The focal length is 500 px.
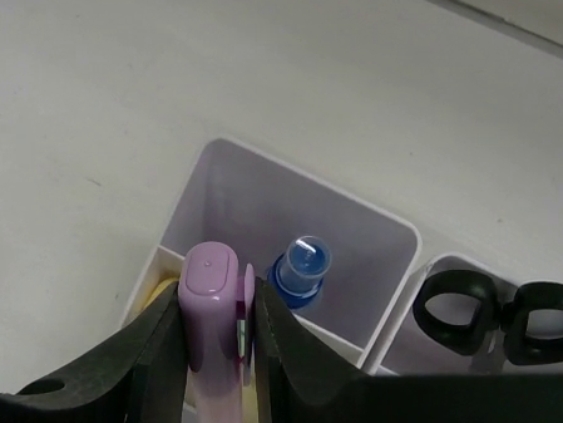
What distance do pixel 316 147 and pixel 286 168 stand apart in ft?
0.538

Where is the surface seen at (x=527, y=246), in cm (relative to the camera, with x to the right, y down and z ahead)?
(16.6, 2.4, 34.8)

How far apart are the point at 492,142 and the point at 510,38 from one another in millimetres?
103

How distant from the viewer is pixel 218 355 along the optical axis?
12.7 centimetres

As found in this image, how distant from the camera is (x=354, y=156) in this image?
35.9cm

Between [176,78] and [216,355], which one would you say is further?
[176,78]

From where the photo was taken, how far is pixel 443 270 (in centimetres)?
19.2

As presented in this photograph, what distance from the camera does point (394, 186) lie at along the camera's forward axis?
0.353m

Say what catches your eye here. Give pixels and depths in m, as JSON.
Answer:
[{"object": "lilac-pink marker", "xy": [212, 357], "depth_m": 0.127}, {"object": "white organiser", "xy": [327, 191], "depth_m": 0.198}, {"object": "blue-capped tube", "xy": [302, 269], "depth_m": 0.185}]

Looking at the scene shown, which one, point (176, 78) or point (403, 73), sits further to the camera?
point (403, 73)

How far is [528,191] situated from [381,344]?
22.9 cm

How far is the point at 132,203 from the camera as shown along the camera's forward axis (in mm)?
324

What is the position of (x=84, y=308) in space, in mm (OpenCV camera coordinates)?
(-121, 60, 294)

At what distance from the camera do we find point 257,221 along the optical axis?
0.781 feet

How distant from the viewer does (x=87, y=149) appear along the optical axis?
33.5 cm

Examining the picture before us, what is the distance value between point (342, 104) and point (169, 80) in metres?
0.129

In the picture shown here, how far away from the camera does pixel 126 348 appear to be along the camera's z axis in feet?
0.295

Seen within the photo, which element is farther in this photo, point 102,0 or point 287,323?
point 102,0
